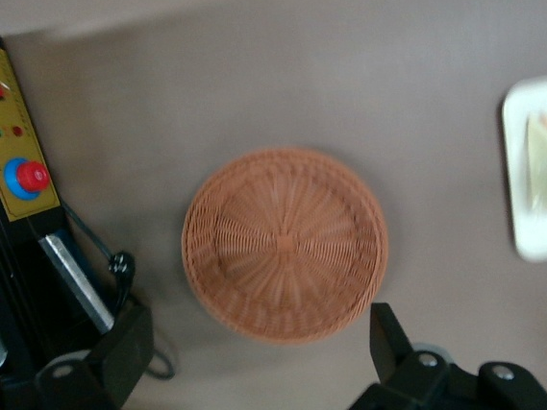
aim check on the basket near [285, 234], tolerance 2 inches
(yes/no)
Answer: No
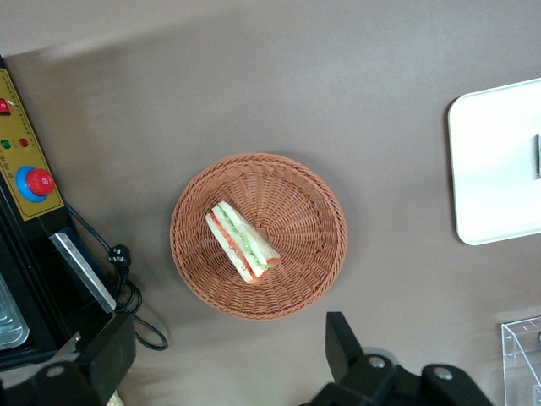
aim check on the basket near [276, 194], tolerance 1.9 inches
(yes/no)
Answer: Yes
